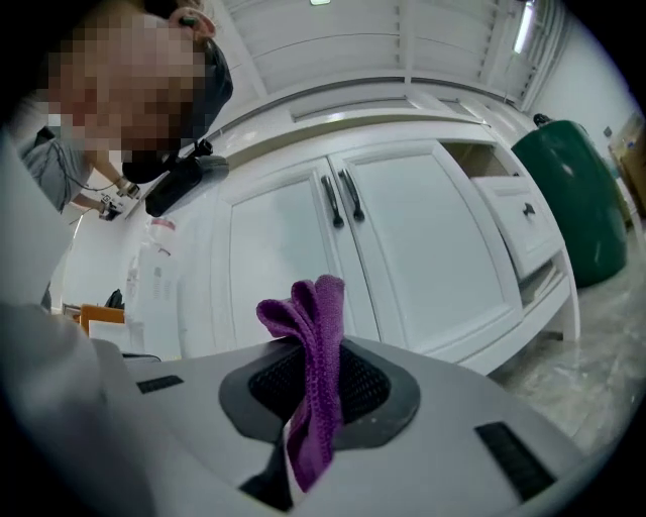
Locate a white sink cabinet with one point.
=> (424,243)
